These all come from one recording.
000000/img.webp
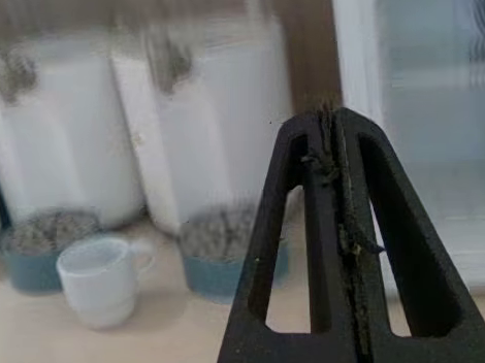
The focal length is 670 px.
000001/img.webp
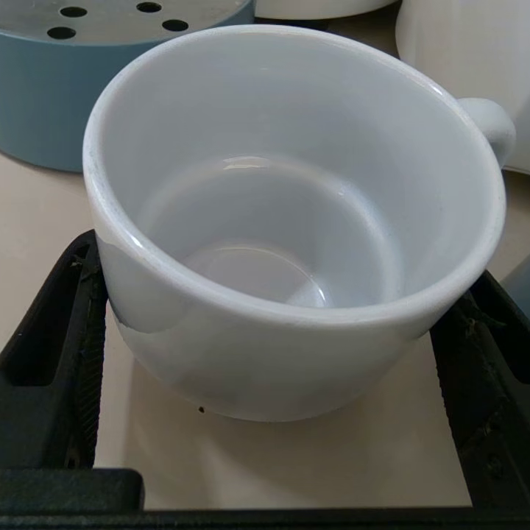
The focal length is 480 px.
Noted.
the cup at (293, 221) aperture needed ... 65 mm.
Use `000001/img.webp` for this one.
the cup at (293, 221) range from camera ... 135 mm.
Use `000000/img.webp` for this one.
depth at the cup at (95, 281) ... 665 mm.
